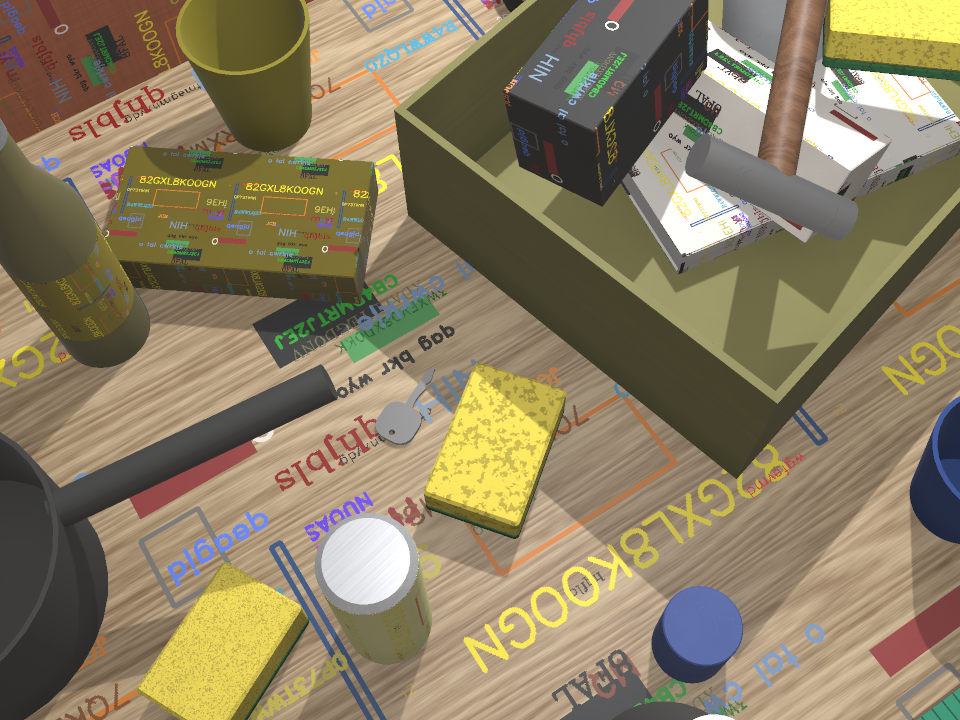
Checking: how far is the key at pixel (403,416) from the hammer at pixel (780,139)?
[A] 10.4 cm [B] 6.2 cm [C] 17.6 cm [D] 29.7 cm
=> [D]
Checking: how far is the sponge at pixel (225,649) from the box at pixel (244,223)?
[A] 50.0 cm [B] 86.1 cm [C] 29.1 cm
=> [C]
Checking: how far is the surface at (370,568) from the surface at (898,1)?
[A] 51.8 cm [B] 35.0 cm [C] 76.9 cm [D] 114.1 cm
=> [A]
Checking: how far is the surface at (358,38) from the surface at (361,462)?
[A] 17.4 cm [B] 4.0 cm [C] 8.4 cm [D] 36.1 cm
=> [D]
